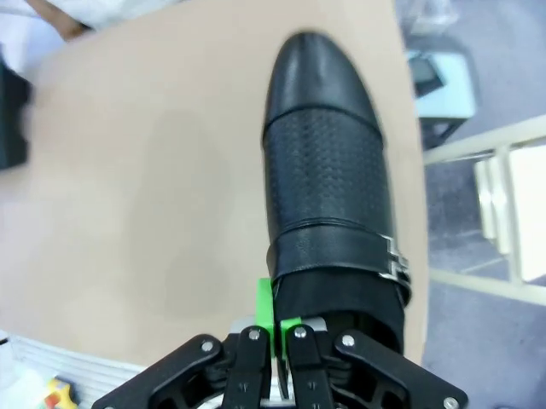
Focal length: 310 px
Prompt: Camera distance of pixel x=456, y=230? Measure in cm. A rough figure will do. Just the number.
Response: 118

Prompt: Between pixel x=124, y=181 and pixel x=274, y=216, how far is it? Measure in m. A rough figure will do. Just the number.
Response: 0.36

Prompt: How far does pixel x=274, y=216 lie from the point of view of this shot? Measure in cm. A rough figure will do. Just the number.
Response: 15

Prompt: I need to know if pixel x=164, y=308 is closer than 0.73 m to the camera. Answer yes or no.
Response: Yes

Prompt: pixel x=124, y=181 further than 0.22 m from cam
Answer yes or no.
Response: Yes

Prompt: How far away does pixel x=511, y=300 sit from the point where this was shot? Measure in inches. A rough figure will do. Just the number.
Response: 45

